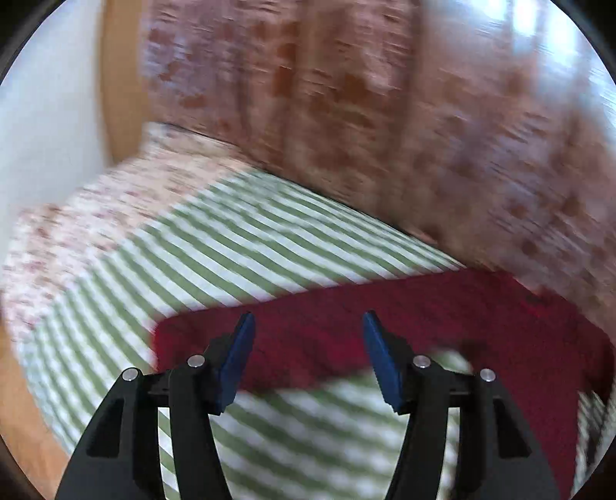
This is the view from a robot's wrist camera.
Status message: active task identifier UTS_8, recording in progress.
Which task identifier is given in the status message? The task identifier given in the status message is UTS_8.
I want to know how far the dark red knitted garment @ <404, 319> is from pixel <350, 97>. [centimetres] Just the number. 31.8
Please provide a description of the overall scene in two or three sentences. A dark red garment with an extended sleeve lies on a green-and-white striped cloth. Brown patterned fabric hangs behind it, and a lighter fabric with a reddish floral print is visible on the left. Dark gripper fingers extend into the view from the bottom edge.
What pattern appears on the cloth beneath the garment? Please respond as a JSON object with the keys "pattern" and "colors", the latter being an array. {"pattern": "striped", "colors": ["green", "white"]}
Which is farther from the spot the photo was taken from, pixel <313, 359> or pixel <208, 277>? pixel <208, 277>
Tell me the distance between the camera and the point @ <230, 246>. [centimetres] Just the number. 31.8
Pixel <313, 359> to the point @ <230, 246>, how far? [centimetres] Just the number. 18.8
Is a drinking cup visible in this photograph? No, a drinking cup is not visible in this photograph.
